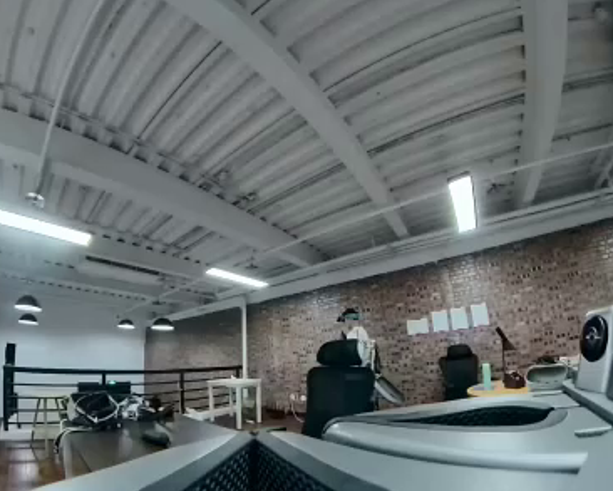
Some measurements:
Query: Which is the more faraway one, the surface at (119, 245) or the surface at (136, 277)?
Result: surface at (136, 277)
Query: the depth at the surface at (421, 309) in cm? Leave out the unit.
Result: 363
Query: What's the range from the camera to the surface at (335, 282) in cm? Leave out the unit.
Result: 448
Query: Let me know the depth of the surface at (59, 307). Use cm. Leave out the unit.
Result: 424
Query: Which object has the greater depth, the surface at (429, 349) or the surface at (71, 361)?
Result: surface at (71, 361)
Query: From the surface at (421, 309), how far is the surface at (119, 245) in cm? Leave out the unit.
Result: 465
